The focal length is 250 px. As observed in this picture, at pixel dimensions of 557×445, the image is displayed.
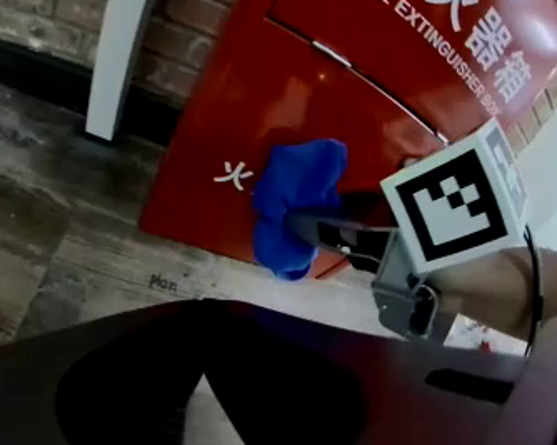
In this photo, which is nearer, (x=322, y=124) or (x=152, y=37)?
(x=322, y=124)

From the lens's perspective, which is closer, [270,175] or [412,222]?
[412,222]

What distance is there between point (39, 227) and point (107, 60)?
10.10 inches

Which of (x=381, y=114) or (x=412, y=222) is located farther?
(x=381, y=114)

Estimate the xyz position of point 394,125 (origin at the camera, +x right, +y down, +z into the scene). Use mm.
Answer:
(115, -88, 233)

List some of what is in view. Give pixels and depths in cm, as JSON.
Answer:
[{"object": "red fire extinguisher box", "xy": [337, 72], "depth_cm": 18.6}]

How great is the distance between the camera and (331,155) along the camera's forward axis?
0.771 ft

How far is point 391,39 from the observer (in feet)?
0.551

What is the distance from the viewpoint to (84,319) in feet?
0.748

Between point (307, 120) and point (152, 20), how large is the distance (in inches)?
12.08

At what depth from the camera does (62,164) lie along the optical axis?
288mm

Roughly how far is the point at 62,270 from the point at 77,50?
373 mm

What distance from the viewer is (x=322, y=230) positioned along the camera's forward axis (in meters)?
0.228

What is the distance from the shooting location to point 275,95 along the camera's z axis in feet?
0.639

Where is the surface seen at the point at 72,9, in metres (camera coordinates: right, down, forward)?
(-0.307, -0.338, 0.218)

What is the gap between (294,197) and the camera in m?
0.245

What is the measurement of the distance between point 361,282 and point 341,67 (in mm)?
487

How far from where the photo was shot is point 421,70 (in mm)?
191
